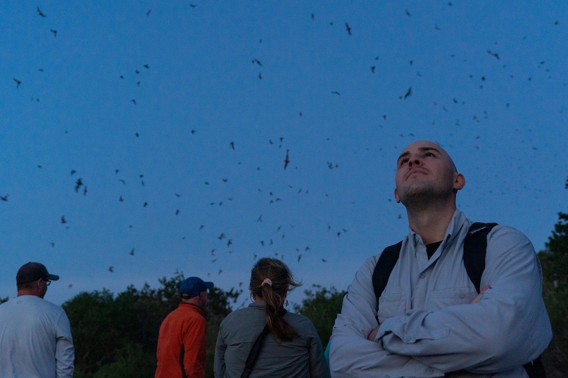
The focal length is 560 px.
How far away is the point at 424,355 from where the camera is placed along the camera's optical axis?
2.17m

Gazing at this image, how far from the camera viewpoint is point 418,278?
99.2 inches

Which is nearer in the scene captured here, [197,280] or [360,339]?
[360,339]

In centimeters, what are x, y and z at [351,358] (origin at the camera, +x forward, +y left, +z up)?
(240, -29, -73)

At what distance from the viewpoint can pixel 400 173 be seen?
110 inches

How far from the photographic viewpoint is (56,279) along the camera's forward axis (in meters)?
5.74

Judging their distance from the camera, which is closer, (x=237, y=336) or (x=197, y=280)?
(x=237, y=336)

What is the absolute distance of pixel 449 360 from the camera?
2.13 meters

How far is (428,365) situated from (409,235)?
72 cm

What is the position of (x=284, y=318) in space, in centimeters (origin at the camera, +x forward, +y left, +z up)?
(447, -1, -103)

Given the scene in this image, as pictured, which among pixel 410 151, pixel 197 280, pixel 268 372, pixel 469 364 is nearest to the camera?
pixel 469 364

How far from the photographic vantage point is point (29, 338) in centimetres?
512

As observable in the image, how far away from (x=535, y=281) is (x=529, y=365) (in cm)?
35

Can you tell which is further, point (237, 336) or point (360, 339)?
point (237, 336)

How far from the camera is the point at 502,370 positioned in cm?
217

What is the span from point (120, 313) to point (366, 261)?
27533mm

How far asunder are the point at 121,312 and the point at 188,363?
24067 mm

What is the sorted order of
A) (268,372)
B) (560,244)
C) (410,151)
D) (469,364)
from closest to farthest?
(469,364)
(410,151)
(268,372)
(560,244)

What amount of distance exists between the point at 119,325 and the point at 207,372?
7789mm

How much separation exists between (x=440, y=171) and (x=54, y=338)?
13.6 ft

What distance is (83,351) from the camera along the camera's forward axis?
25.4 meters

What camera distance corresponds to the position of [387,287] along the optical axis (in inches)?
101

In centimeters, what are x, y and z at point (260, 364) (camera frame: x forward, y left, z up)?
(428, 17, -134)
